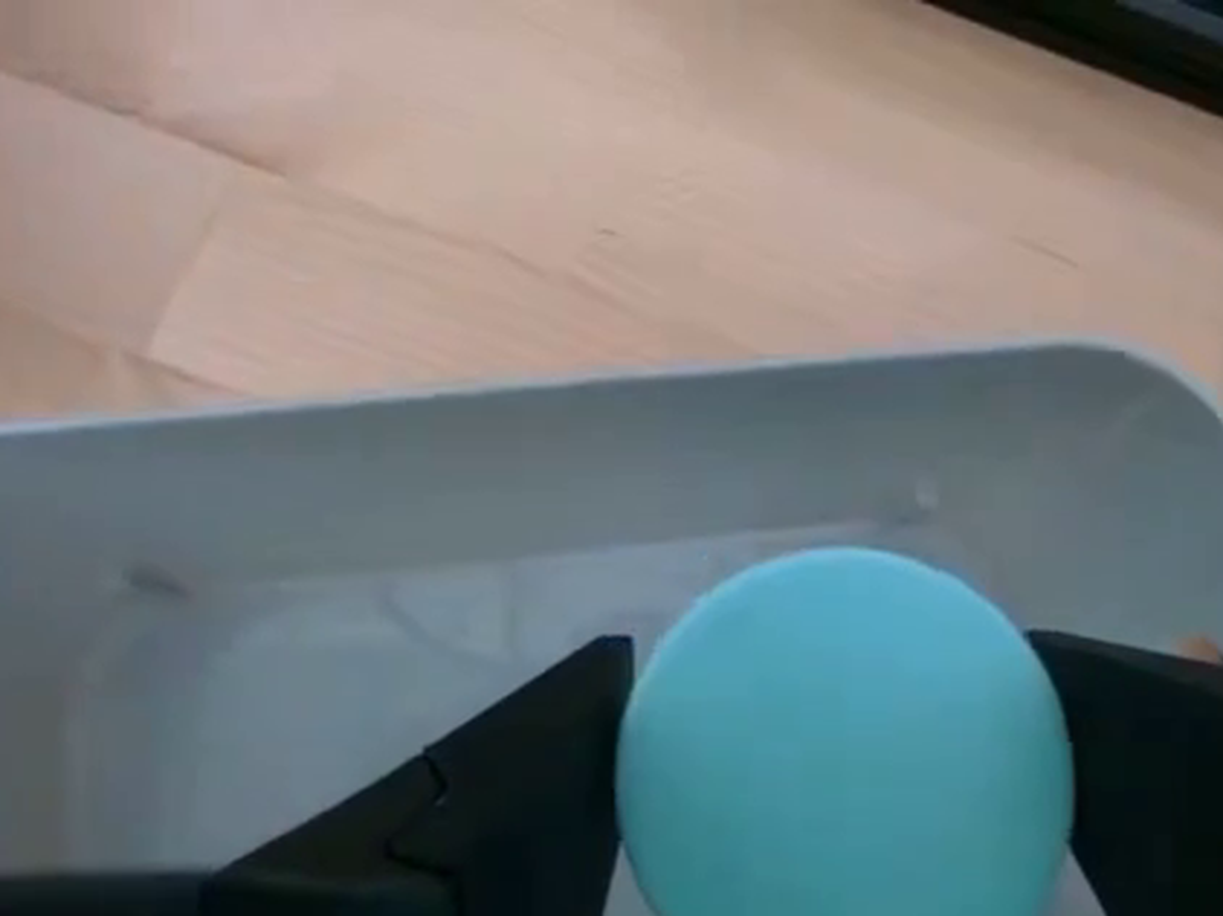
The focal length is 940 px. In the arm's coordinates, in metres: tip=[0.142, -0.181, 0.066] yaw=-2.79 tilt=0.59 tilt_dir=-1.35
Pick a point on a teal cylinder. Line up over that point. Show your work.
Teal cylinder: pixel (841, 778)
Going straight down, the gripper lands at: (843, 682)
Offset right in the picture ≈ -0.004 m
Offset up in the picture ≈ -0.010 m
Picture right, in the arm's axes = (cos(yaw), sin(yaw)) = (cos(-2.79), sin(-2.79)) = (-0.939, -0.344)
Picture up, in the arm's axes = (-sin(yaw), cos(yaw)) = (0.344, -0.939)
Move = offset right × picture right + offset up × picture up = -0.004 × (-0.939, -0.344) + (-0.010) × (0.344, -0.939) = (0.000, 0.011) m
Target = tip + move = (0.142, -0.181) + (0.000, 0.011) = (0.142, -0.170) m
Distance to move = √(0.000² + 0.011²) = 0.011 m
Lined up to begin with (within 0.02 m)? 0.011 < 0.02, so yes
